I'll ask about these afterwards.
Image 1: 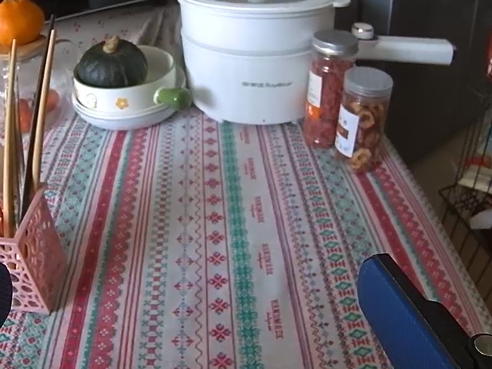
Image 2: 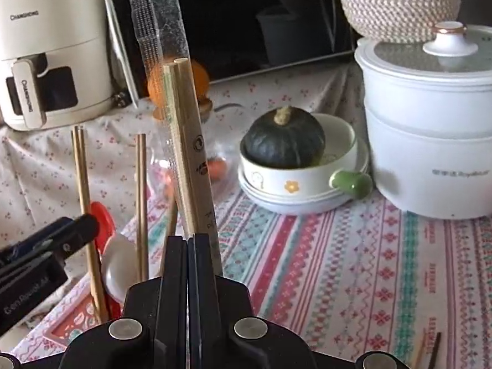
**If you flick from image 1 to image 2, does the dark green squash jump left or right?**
Right.

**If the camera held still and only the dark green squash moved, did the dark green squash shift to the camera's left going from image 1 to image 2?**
No.

